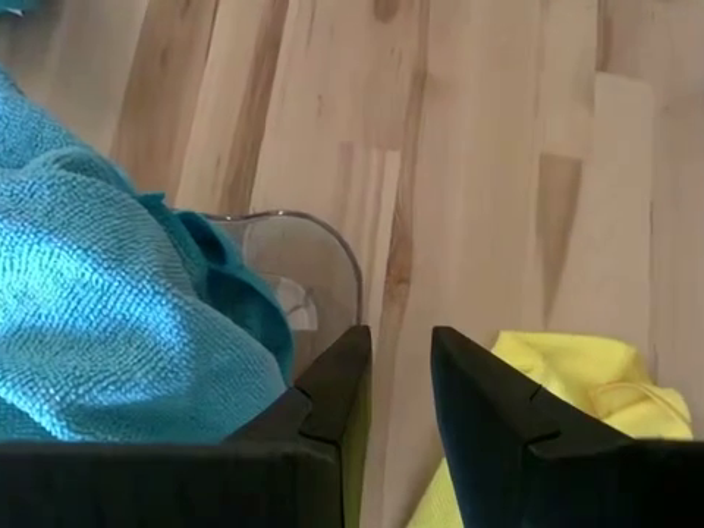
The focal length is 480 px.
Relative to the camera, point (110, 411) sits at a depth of 5.4 inches.
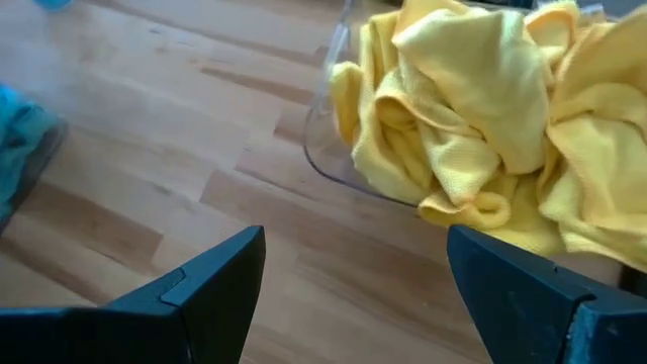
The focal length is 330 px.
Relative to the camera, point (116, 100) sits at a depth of 15.0 inches.
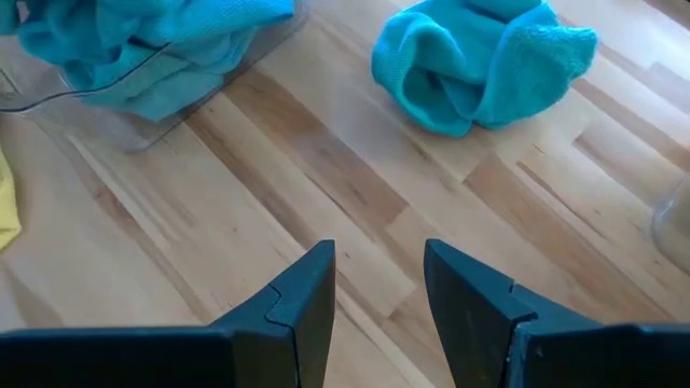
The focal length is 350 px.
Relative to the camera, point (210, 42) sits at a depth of 10.6 inches.
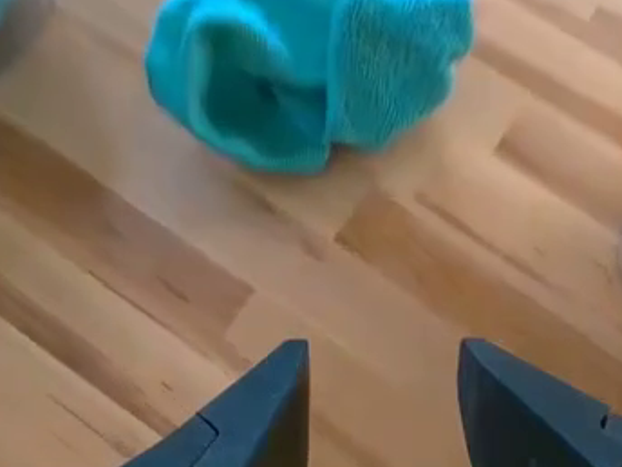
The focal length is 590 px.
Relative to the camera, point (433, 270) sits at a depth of 12.3 inches.
